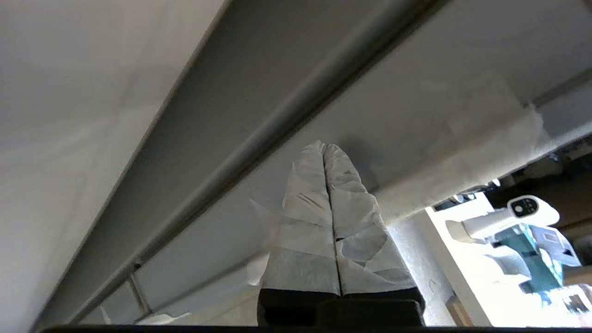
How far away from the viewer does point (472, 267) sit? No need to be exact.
0.72 metres.
